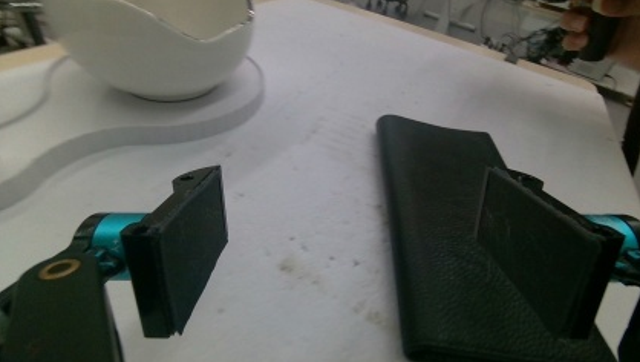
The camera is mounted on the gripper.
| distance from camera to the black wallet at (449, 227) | 7.6 inches |
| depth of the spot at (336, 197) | 8.8 inches |
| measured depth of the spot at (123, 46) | 7.9 inches |
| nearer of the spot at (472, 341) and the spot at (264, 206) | The spot at (472, 341) |
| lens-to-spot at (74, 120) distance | 8.7 inches |
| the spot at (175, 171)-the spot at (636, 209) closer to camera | The spot at (175, 171) |
